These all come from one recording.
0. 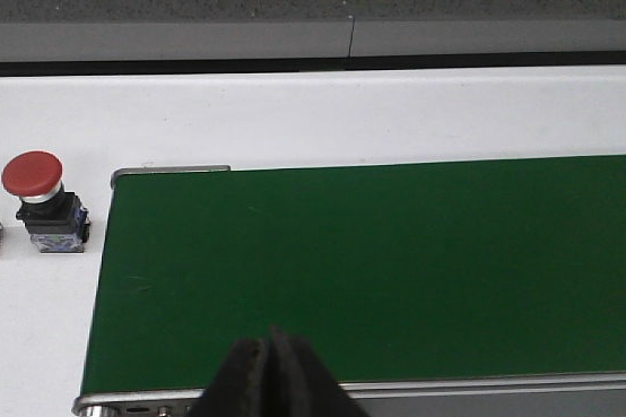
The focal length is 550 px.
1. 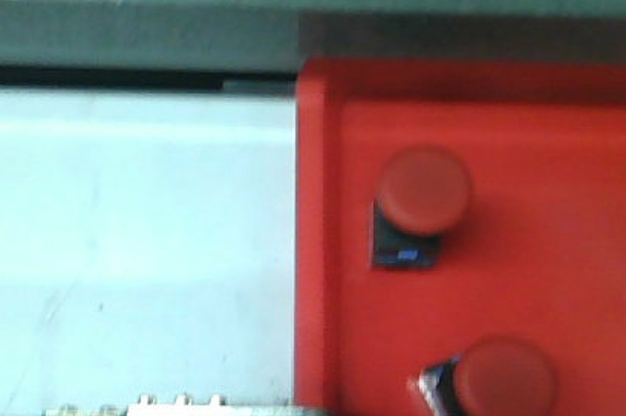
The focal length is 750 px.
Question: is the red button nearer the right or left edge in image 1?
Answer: right

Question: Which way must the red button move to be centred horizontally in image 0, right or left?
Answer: right

